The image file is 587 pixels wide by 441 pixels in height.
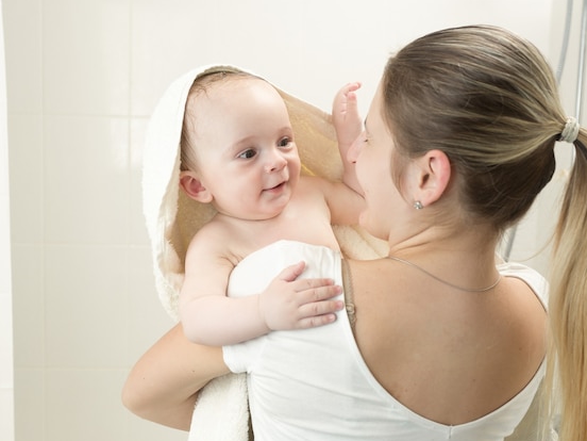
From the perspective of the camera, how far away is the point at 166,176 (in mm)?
1034

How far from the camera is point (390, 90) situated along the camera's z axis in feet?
2.73

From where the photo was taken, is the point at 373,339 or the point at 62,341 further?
the point at 62,341

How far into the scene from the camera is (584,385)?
917 mm

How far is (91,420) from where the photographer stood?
6.77ft

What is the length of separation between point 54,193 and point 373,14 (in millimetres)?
1033

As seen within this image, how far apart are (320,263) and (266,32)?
128cm

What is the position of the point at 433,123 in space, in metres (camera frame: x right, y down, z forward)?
(0.16, -0.11, 0.78)

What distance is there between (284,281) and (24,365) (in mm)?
1498

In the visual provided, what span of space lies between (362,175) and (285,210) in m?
0.31

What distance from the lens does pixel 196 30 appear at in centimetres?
194

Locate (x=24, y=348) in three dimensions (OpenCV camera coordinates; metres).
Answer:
(-0.78, 0.37, 2.02)

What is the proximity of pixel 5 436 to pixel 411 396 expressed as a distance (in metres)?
0.86

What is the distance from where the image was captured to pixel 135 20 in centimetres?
194

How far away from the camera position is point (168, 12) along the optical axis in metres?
1.93

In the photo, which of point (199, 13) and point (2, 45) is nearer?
point (2, 45)

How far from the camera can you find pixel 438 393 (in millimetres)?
820

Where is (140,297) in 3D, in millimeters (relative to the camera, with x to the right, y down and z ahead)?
(-445, 225, 2032)

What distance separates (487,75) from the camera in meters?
0.76

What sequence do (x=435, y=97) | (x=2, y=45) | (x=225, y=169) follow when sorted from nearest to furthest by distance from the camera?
1. (x=435, y=97)
2. (x=225, y=169)
3. (x=2, y=45)

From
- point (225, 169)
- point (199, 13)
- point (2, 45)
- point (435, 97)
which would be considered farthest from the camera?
point (199, 13)

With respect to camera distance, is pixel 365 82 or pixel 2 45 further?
pixel 365 82

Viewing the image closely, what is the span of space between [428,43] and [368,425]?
452 millimetres
